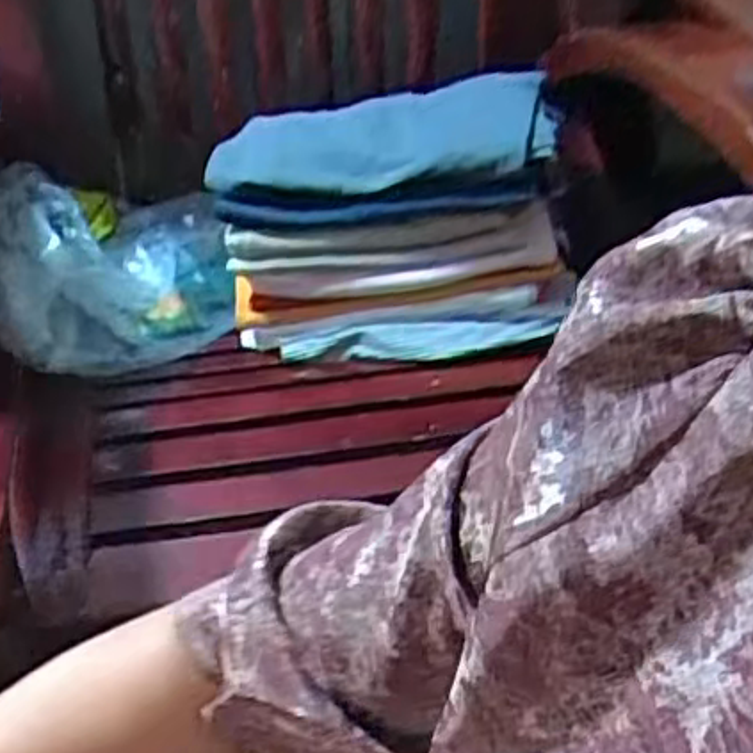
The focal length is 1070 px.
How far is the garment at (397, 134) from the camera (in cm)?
89.6
